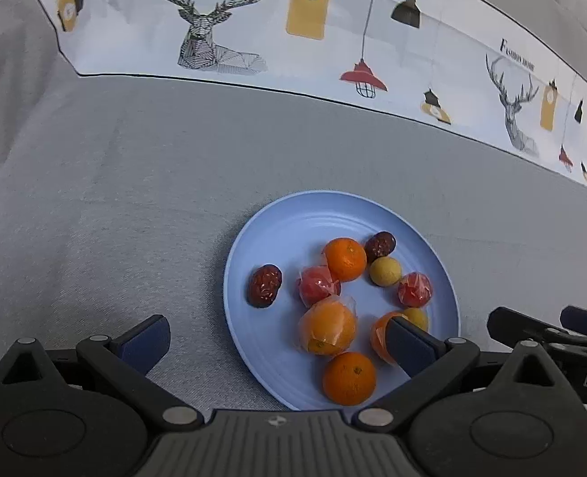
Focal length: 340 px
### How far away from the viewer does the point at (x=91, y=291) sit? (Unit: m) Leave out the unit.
0.208

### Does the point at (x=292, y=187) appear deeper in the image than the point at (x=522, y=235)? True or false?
false

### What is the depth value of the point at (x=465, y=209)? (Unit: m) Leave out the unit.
0.384

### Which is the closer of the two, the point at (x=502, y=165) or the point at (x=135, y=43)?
point at (x=135, y=43)

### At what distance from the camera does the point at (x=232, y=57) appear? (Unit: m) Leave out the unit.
0.415

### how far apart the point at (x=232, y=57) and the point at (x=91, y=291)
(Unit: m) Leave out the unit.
0.366

